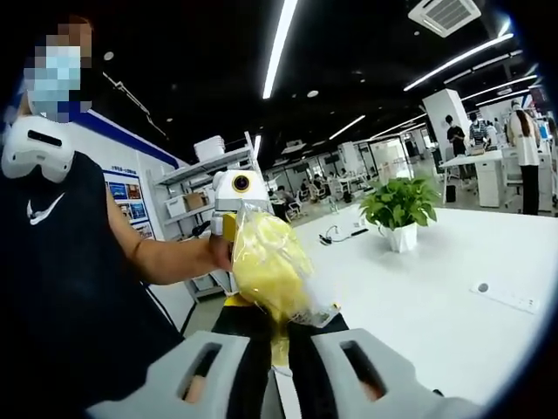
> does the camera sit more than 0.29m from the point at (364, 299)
yes
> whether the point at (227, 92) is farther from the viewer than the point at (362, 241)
yes
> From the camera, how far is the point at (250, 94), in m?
I'd estimate 2.61m.
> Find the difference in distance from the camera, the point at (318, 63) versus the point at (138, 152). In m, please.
That's about 0.29m.
